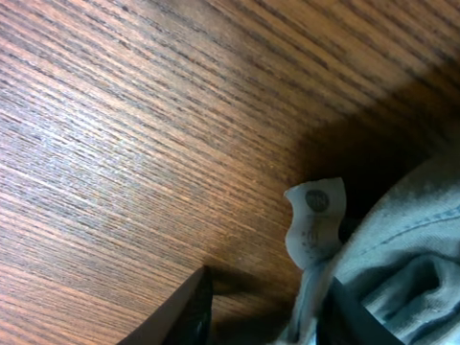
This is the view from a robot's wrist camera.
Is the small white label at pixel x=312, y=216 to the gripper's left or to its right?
Right, I think.
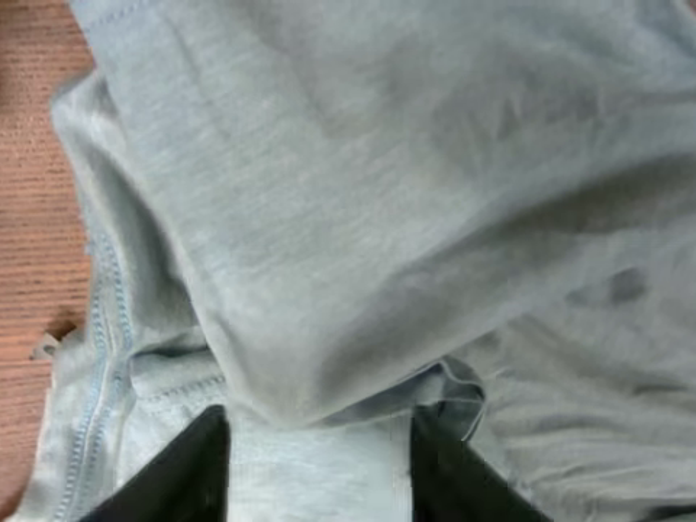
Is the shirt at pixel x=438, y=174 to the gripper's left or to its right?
Right, I think.
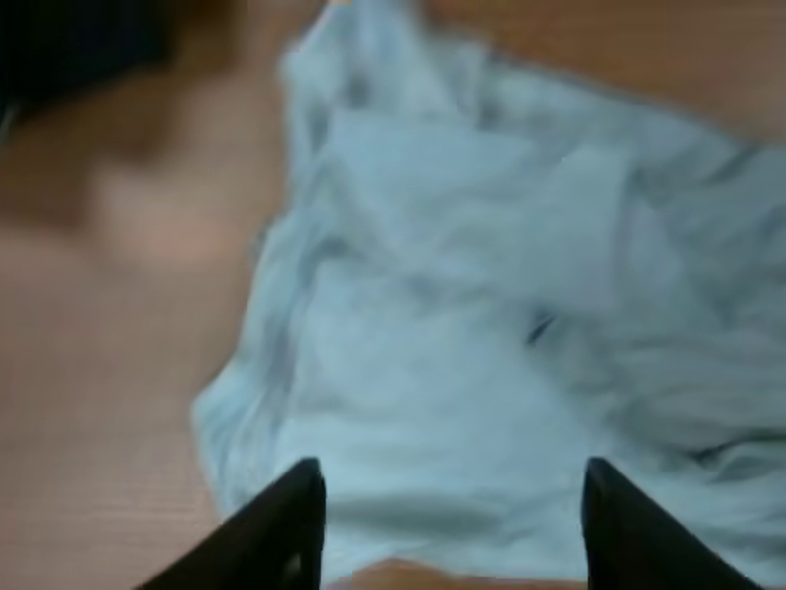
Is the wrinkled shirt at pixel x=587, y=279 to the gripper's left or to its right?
Right, I think.
